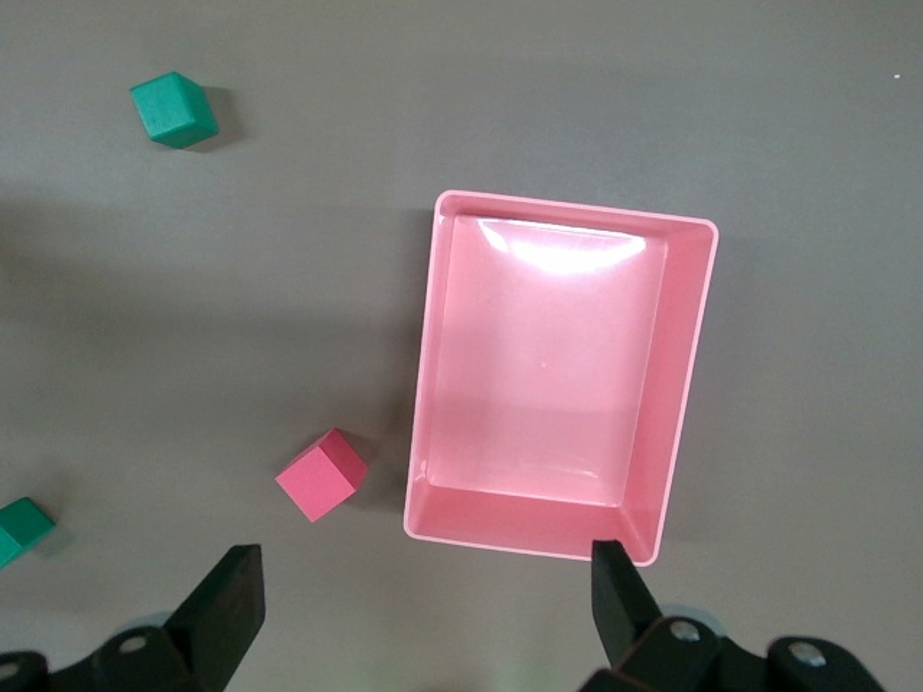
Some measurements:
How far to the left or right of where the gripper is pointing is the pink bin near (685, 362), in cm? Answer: I need to move sideways to line up with the pink bin near (685, 362), and the move is 20.9 cm right.
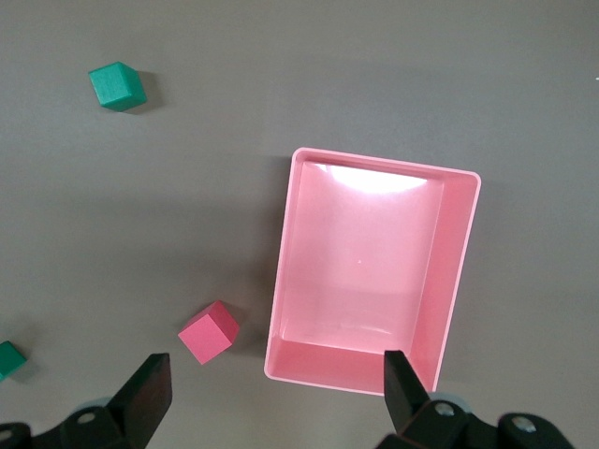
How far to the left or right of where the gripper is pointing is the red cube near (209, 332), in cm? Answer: I need to move sideways to line up with the red cube near (209, 332), and the move is 12.4 cm left.
